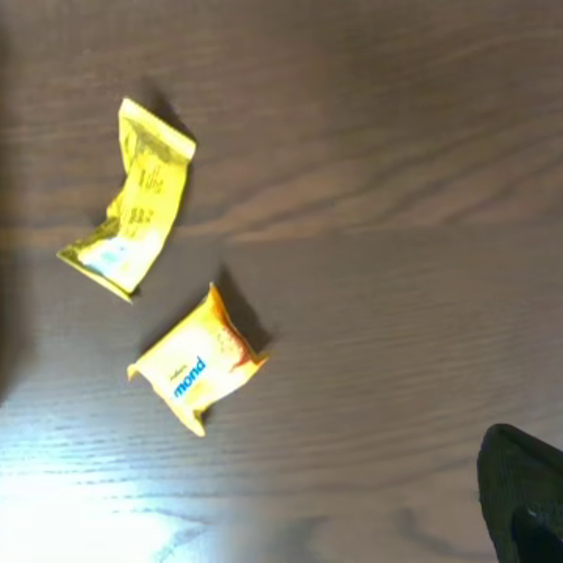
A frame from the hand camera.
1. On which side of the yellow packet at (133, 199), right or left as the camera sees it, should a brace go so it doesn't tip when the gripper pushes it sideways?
left
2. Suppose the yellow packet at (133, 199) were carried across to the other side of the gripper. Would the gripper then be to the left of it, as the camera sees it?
yes
